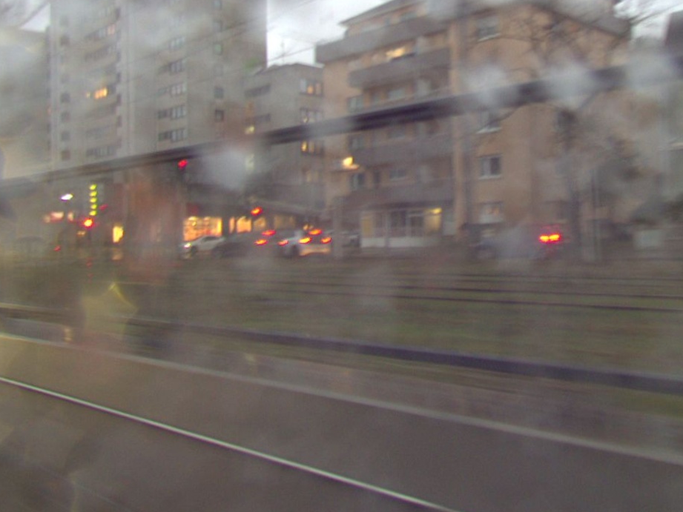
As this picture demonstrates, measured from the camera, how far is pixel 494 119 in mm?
37017

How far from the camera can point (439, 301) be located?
10054mm

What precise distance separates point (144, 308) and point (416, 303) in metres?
3.84

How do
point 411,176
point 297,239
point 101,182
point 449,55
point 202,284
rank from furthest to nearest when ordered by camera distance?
point 101,182 > point 411,176 > point 449,55 > point 297,239 > point 202,284

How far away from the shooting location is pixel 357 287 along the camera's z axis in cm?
1313

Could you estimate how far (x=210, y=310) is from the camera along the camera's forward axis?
33.3 ft

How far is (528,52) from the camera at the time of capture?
4117 centimetres

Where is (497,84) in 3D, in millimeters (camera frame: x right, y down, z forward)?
(9276, -9870, 42388)

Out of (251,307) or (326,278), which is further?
(326,278)

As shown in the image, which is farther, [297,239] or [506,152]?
[506,152]

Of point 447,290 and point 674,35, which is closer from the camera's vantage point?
point 674,35

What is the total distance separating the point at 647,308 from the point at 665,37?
6694mm

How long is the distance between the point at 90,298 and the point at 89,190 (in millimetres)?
58513

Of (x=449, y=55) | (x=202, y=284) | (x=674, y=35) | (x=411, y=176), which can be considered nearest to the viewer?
(x=674, y=35)

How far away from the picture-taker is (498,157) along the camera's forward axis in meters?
43.0

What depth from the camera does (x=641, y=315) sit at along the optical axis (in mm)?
7457

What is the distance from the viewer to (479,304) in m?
9.27

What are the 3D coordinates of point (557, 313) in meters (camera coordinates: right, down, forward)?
(2.40, 0.61, 8.06)

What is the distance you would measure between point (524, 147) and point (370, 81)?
1365 centimetres

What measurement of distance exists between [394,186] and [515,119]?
11.9 meters

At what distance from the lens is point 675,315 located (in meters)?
7.31

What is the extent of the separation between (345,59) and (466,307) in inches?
1888

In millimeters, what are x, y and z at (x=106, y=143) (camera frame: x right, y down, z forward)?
(-20784, -9931, 68160)
